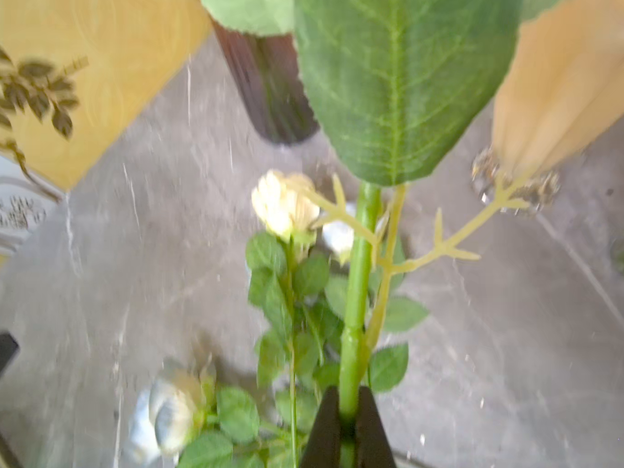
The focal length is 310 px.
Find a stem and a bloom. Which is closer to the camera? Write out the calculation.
Stem: at (370, 191), depth ≈ 7.9 cm
Bloom: at (288, 214), depth ≈ 30.1 cm
Depths: 7.9 < 30.1
Answer: stem
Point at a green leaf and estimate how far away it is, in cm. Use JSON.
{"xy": [206, 458], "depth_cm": 27.4}
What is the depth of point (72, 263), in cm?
42.2
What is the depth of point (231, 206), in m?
0.409
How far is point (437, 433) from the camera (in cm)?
27.0
